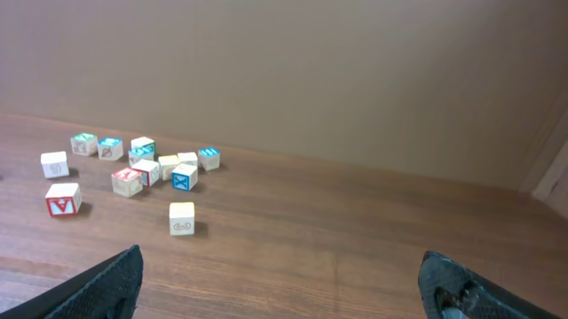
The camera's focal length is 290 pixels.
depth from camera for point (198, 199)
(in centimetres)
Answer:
44.3 centimetres
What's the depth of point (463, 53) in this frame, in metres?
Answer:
0.536 metres
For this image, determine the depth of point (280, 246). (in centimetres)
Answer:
37.6 centimetres
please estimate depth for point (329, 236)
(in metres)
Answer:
0.409 metres
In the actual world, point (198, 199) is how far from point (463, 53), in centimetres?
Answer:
54.6 centimetres
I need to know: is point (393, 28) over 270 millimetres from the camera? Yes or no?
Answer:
Yes
